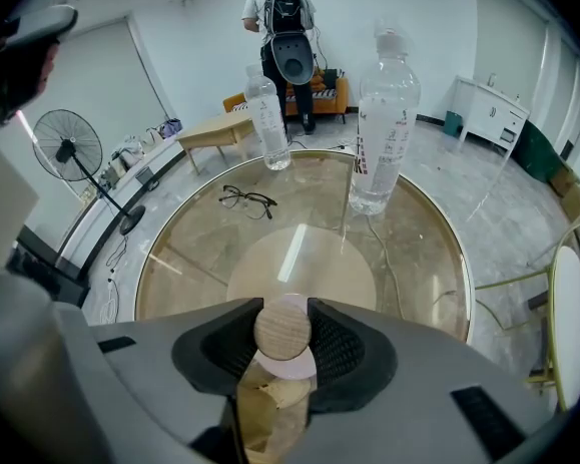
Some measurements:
In camera coordinates, the spot at pixel (149, 278) has a depth of 259 mm.
In camera coordinates, the spot at pixel (361, 134) has a depth of 148 mm.
In camera coordinates, the spot at pixel (340, 118) has a depth of 1699 mm.
In camera coordinates, the spot at pixel (309, 98) has a depth of 1243 mm.
In camera coordinates, the spot at pixel (225, 130) has a depth of 790 mm.
In camera coordinates, the spot at pixel (170, 138) has a depth of 1736 mm.
The range from the camera to the spot at pixel (266, 123) is 256 mm.
A string stretched from the spot at pixel (309, 98) to the spot at pixel (170, 138) would measure 2097 mm.
